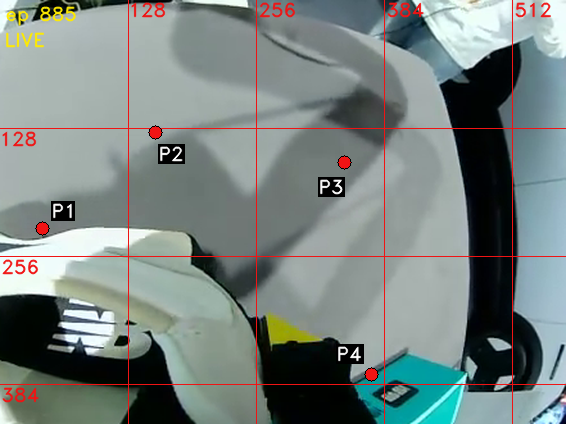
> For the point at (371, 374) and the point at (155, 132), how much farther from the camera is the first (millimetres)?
roughly 106mm
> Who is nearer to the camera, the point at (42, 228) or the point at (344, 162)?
the point at (42, 228)
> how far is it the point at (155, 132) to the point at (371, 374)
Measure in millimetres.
roughly 480mm
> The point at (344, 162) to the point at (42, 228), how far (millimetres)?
roughly 400mm
